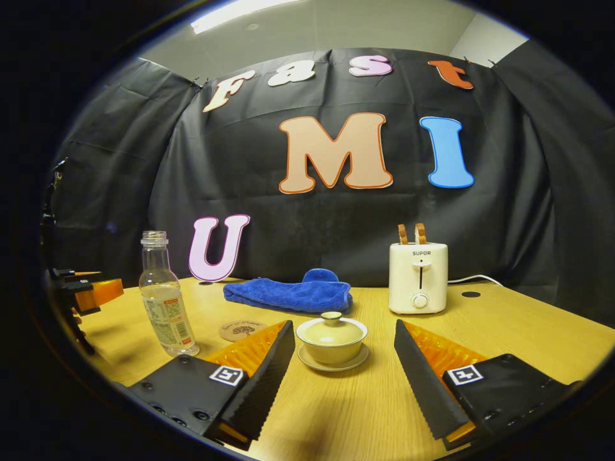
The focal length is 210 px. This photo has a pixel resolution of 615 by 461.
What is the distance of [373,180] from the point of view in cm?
61.9

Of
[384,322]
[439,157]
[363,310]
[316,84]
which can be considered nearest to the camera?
[384,322]

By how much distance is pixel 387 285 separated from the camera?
641 mm

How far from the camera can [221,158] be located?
813 mm

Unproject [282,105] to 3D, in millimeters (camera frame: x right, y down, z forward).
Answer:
(-135, -599, 724)

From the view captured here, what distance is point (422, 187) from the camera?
570 mm

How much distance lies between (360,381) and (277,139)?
2.718 ft

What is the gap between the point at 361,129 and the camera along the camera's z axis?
0.62 m

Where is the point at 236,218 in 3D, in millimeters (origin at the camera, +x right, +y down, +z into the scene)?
(-287, -56, 784)

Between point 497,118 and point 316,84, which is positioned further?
point 316,84

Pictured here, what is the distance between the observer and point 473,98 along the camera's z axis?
0.48 meters

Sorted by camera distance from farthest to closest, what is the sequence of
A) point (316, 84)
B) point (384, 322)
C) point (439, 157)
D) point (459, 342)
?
point (316, 84) → point (439, 157) → point (384, 322) → point (459, 342)

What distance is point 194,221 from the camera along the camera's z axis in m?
0.86

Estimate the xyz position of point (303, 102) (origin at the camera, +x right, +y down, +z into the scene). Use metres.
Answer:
(-0.048, -0.592, 0.696)

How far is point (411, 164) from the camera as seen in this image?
0.58 metres

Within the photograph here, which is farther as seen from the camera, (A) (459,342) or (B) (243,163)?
(B) (243,163)

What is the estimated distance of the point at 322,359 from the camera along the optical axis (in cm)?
20.6

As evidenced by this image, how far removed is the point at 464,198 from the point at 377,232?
1.065ft

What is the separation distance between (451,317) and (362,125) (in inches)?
28.20

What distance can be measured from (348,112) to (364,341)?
0.80 metres

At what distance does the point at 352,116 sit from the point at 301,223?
0.48 m

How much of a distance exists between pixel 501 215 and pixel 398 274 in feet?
1.50

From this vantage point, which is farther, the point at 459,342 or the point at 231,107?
the point at 231,107
